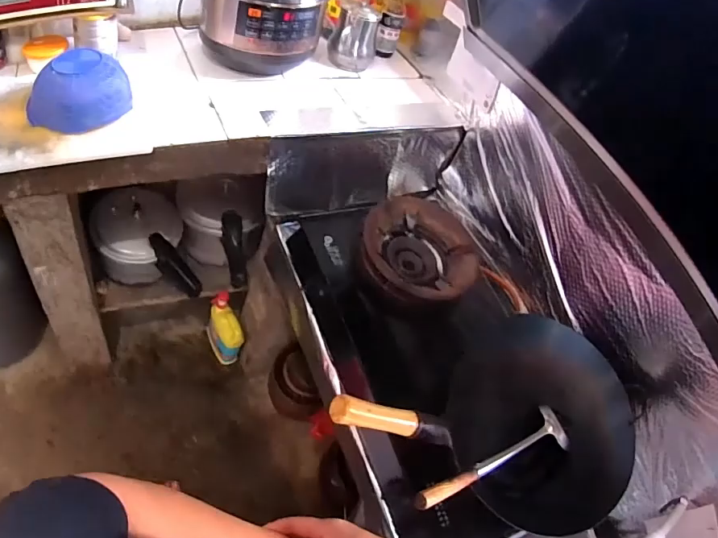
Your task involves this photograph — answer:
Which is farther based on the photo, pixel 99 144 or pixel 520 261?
pixel 520 261

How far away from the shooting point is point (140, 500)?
0.34 m

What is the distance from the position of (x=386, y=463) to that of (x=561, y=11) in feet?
3.71

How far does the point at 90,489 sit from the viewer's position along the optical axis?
0.31 m

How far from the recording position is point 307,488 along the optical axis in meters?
1.42

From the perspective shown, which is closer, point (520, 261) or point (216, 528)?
point (216, 528)

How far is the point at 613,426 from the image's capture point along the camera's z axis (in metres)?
0.81

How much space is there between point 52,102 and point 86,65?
0.305 ft

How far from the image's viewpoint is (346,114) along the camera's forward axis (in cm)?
116.1

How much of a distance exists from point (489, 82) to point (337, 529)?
966 mm

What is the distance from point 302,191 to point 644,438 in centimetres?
90.7

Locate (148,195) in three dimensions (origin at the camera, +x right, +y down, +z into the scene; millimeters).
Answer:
(-532, -187, 1170)

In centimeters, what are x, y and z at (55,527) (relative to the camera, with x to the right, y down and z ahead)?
(-17.6, 16.7, 23.4)

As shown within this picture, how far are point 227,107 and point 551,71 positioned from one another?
851mm

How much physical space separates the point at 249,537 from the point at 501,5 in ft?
4.12

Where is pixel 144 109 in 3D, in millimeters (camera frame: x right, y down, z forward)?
(-402, -308, 847)

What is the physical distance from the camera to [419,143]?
45.42 inches

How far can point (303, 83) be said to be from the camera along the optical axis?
112.4cm

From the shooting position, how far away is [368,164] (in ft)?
3.64

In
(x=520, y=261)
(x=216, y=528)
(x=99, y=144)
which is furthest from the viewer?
(x=520, y=261)

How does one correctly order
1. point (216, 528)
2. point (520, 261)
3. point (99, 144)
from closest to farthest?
point (216, 528), point (99, 144), point (520, 261)

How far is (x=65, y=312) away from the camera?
1.10 meters

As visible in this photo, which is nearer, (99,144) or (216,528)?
(216,528)
